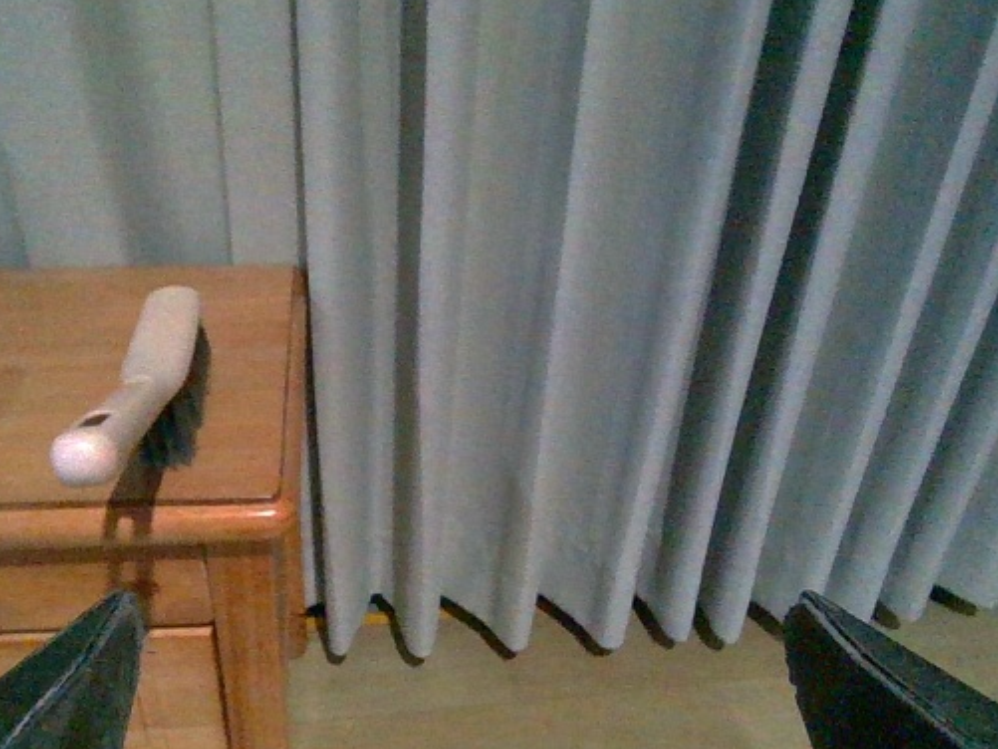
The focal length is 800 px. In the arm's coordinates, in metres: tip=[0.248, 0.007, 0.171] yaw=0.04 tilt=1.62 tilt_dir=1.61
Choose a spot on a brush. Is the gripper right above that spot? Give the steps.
Brush: at (134, 397)
Going straight down, the gripper lands: below the image
Gap right in the image ≈ -0.142 m
Gap up in the image ≈ 0.291 m
Image right, in the arm's axes = (cos(yaw), sin(yaw)) = (cos(0.04), sin(0.04)) = (0.999, 0.040)
Image up, in the arm's axes = (-sin(yaw), cos(yaw)) = (-0.040, 0.999)
Move = gap right × image right + gap up × image up = -0.142 × (0.999, 0.040) + 0.291 × (-0.040, 0.999) = (-0.153, 0.285) m
Goal = tip + move = (0.248, 0.007) + (-0.153, 0.285) = (0.095, 0.292) m
Length of the move = √((-0.153)² + 0.285²) = 0.323 m
Lined up (within 0.02 m)? 0.323 ≥ 0.02, so no
